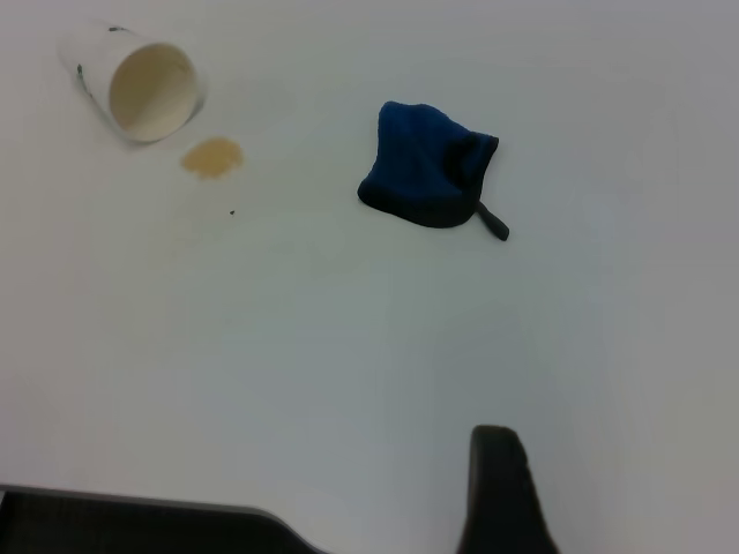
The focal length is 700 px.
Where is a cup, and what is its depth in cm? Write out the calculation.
Pixel: (140, 80)
Edge pixels: (96, 102), (168, 44)
Apparent size = sqrt((168 - 96)**2 + (102 - 44)**2) = 92 px
Physical size ~ 7.8 cm
Distance from the camera = focal length * physical size / apparent size = 700 * 7.8 / 92 = 59.3 cm
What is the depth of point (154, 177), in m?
0.606
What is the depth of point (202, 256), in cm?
56.3
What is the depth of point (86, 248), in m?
0.568
